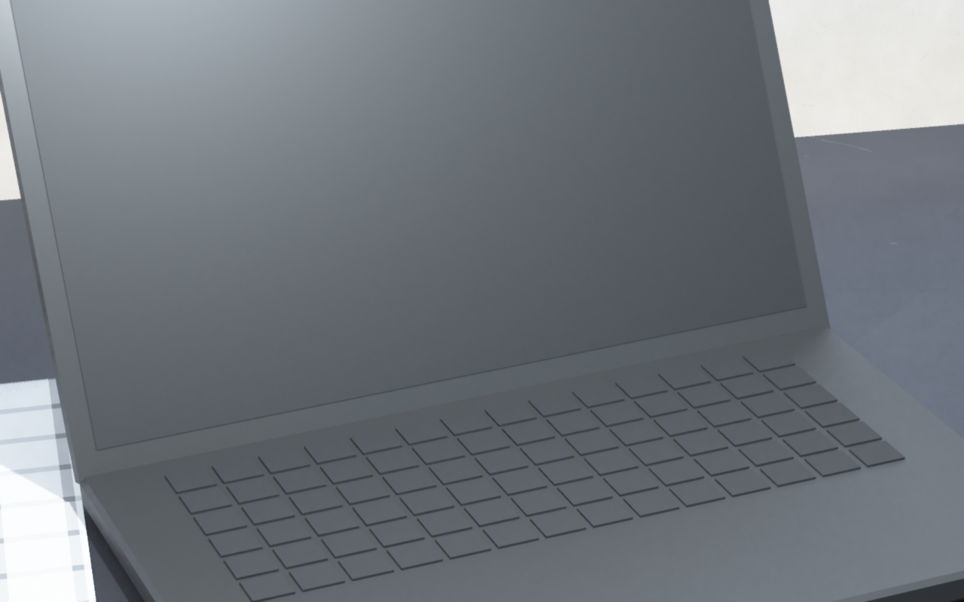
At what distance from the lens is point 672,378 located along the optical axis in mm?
1375

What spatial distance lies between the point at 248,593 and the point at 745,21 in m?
0.35

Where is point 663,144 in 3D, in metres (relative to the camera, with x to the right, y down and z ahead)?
(0.075, -0.065, 1.399)

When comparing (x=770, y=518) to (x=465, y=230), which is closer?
(x=770, y=518)

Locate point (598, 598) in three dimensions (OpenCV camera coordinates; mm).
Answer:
(42, 106, 1212)

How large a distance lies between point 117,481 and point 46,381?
0.417 ft

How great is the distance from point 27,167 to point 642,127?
0.26 m

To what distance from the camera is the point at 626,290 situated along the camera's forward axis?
139.1cm

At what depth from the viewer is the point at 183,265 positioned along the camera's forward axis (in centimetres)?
133.3

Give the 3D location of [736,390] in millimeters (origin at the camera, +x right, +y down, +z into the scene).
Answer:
(102, 36, 1363)

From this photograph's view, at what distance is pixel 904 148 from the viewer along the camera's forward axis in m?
1.63

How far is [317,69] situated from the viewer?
1.35m

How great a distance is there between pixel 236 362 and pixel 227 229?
0.172 ft

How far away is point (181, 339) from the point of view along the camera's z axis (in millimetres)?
1331

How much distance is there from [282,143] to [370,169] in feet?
0.12

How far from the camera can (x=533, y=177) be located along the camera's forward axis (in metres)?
1.38

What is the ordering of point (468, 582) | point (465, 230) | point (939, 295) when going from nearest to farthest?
point (468, 582)
point (465, 230)
point (939, 295)

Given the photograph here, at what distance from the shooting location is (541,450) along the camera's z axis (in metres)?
1.32

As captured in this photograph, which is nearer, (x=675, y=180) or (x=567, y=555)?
(x=567, y=555)

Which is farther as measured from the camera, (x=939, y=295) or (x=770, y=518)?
(x=939, y=295)

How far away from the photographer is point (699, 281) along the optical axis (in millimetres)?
1401

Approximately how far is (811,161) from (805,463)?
0.35 meters

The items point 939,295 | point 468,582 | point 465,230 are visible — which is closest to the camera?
point 468,582
